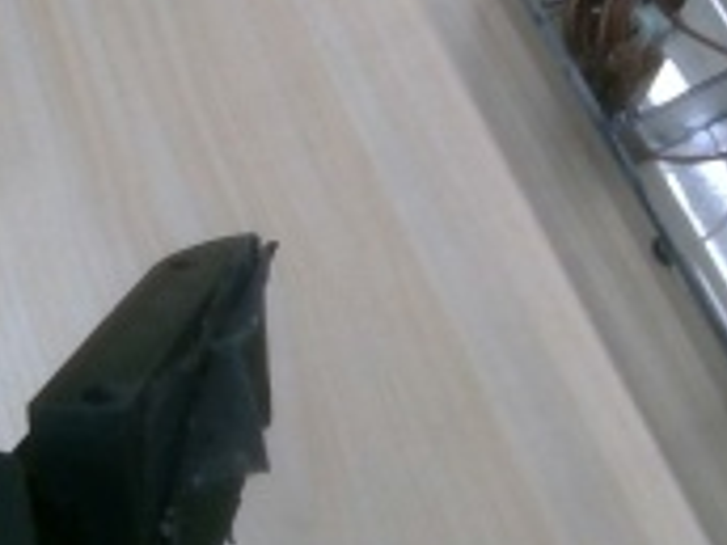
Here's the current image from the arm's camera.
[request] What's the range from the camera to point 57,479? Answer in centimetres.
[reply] Roughly 7.1 cm
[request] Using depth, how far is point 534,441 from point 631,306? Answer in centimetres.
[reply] Roughly 3.6 cm
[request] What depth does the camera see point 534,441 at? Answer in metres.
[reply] Roughly 0.197 m
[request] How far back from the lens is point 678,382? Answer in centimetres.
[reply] Roughly 19.2 cm
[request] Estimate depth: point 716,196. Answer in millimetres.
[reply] Roughly 197 mm
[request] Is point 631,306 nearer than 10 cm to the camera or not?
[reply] No
